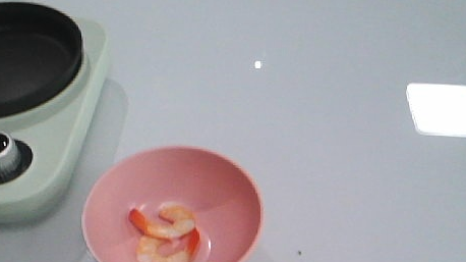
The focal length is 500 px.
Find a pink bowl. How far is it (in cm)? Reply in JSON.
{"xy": [192, 176], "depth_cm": 42.2}
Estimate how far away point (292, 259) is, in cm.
41.5
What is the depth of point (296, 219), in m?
0.441
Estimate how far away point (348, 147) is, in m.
0.500
